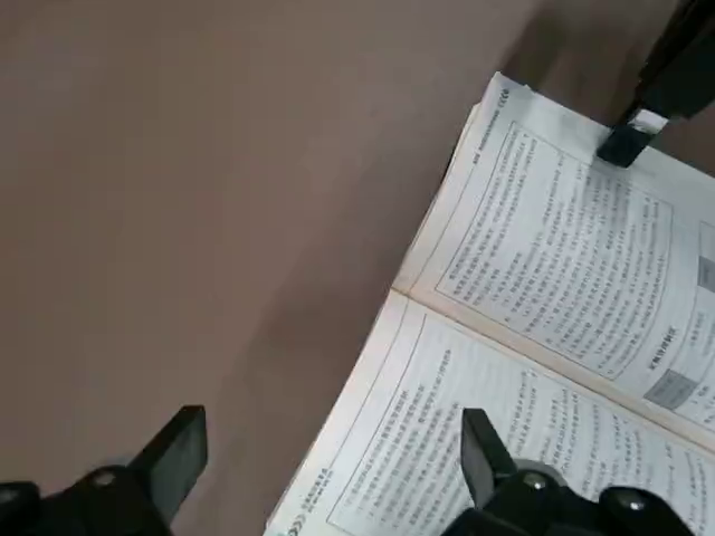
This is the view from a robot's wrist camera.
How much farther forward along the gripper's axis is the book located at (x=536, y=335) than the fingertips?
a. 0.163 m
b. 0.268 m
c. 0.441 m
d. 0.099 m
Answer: d.
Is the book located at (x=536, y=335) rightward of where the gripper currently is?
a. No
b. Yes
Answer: b.
